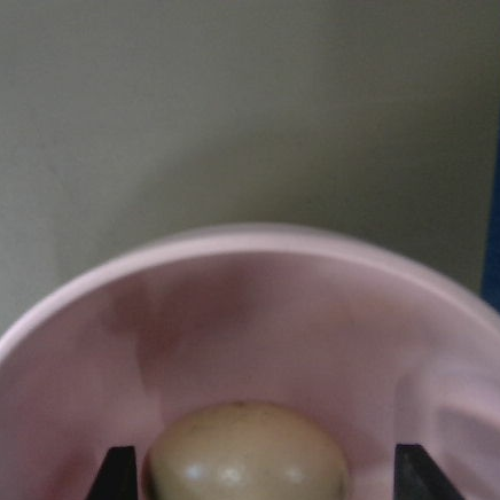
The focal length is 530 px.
**How far left or right should I steer the arm to line up with the egg at [248, 473]?**
Left by 0.2 inches.

